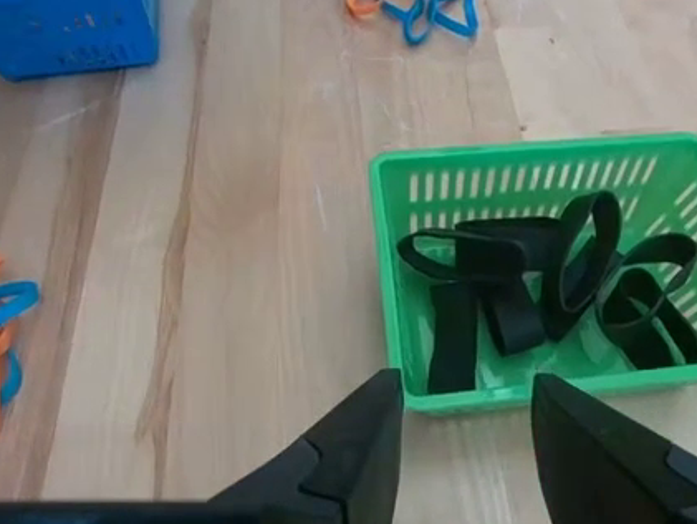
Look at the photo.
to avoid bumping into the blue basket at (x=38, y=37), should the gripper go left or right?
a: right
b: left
a
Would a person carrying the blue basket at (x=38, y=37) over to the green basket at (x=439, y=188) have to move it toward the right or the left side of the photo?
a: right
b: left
a
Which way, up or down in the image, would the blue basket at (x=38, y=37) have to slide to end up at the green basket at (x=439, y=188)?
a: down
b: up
a
